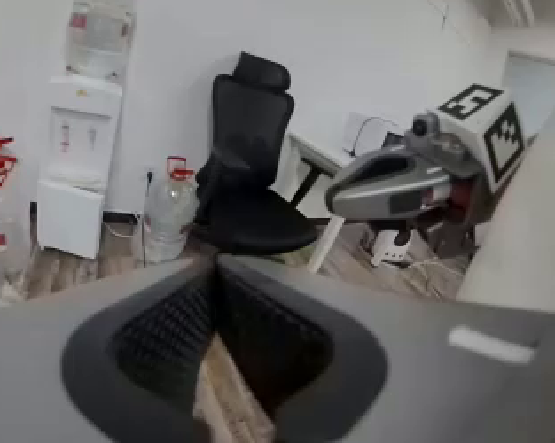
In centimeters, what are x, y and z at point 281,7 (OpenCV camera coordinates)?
(8.5, -115.1, 118.1)

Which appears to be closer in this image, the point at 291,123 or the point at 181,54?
the point at 181,54

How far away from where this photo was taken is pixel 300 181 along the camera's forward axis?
193.6 cm

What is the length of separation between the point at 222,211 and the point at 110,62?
32.23 inches

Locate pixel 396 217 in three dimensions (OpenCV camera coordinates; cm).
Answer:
(10.2, 0.0, 23.9)

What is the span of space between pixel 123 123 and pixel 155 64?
1.149ft

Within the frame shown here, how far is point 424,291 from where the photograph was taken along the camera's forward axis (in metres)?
2.15

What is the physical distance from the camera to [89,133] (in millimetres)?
854

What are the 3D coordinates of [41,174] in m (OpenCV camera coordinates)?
(-0.964, -0.129, 0.833)

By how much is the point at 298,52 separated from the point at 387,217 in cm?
151.8

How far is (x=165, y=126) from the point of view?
49.56 inches

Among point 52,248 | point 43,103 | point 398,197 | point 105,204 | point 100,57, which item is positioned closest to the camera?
point 398,197

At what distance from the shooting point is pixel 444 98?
99.20 inches

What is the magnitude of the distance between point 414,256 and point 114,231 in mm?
2473

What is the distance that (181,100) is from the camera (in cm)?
121.7

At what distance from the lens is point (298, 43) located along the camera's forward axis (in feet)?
4.48

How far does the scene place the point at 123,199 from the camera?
1383mm

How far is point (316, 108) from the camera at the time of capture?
5.577 feet

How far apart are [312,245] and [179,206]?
3.225 feet

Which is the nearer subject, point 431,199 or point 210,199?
point 431,199

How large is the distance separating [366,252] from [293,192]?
0.87m

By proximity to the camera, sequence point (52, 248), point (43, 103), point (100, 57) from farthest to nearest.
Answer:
point (52, 248) → point (43, 103) → point (100, 57)

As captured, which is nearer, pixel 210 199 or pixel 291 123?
pixel 210 199
